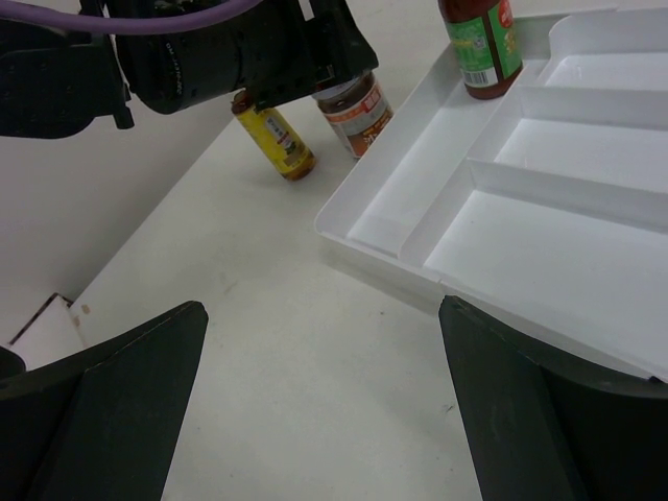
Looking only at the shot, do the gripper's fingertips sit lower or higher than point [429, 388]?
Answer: Higher.
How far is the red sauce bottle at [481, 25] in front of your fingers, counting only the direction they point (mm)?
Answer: ~270 mm.
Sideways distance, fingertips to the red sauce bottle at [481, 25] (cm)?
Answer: 12.5 cm right.
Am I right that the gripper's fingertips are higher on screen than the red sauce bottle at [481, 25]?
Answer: No.
